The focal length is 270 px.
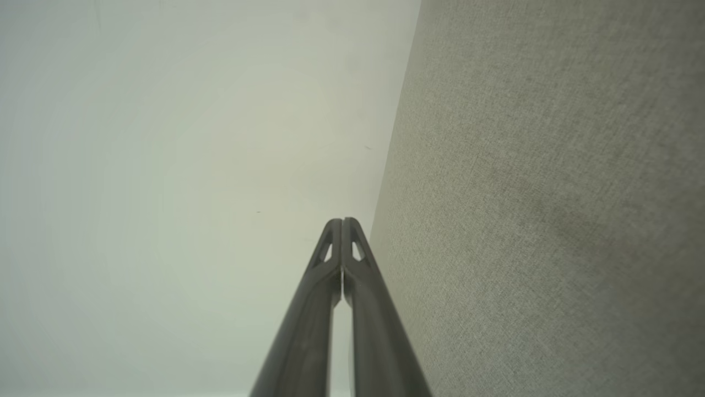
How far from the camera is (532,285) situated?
15.8 centimetres

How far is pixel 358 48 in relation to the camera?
1.507 feet

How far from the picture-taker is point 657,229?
0.10m

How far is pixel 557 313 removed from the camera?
0.14m

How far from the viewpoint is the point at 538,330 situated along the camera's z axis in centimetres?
15.3
